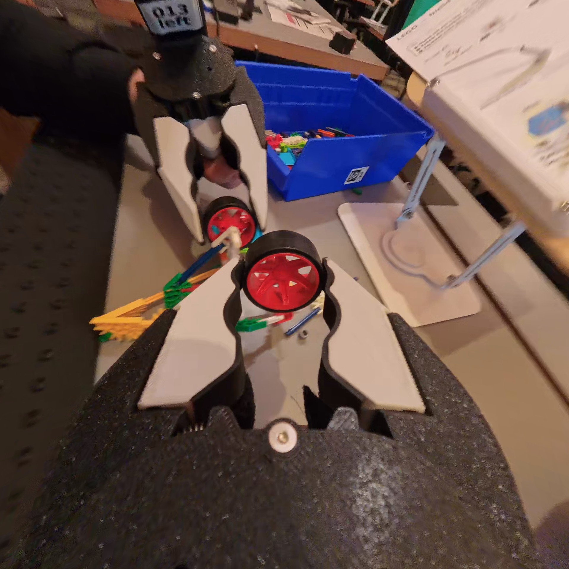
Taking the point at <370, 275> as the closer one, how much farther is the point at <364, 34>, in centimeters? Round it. 204
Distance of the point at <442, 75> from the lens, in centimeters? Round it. 28
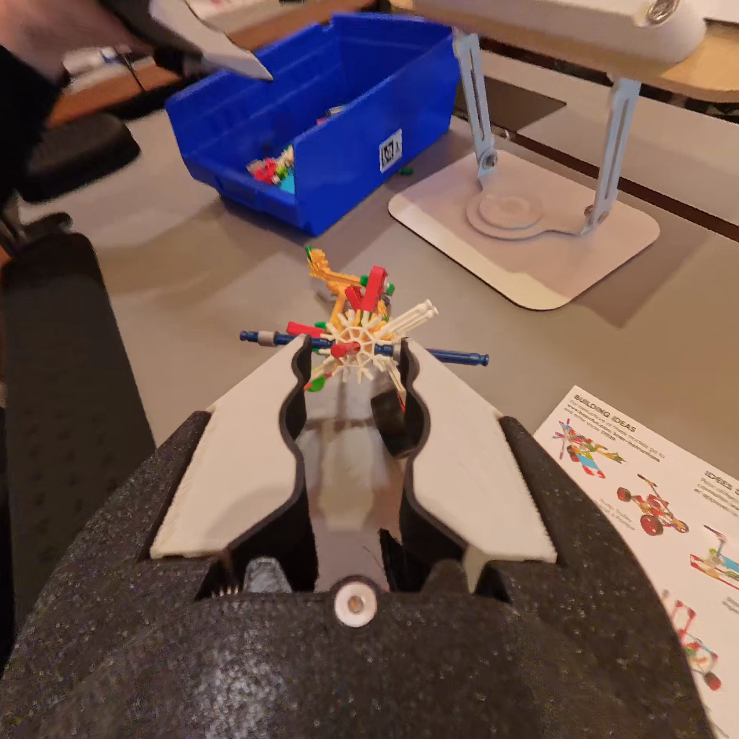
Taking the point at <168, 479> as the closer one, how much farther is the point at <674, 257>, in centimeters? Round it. 25
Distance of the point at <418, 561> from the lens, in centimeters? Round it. 21
